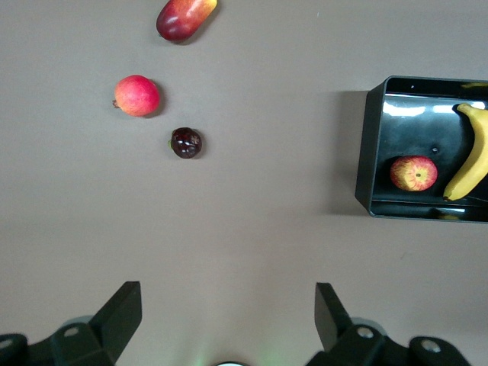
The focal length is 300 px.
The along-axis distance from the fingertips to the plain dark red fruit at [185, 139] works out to 407 mm.
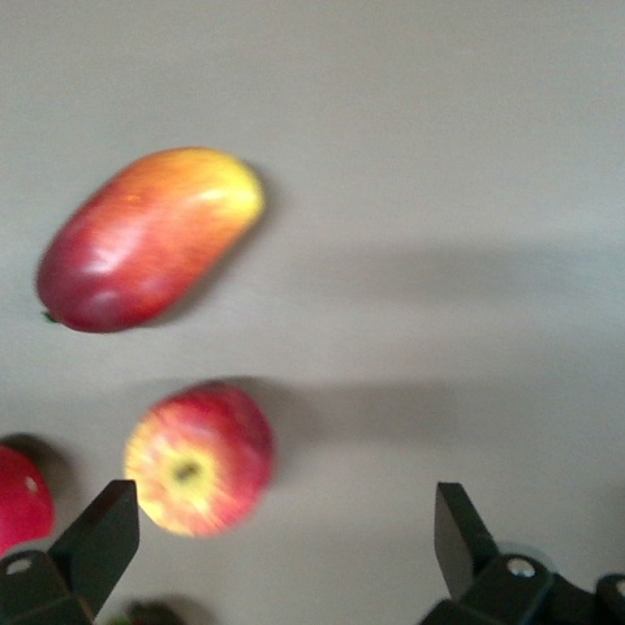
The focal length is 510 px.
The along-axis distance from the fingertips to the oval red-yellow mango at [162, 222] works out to 76 mm.
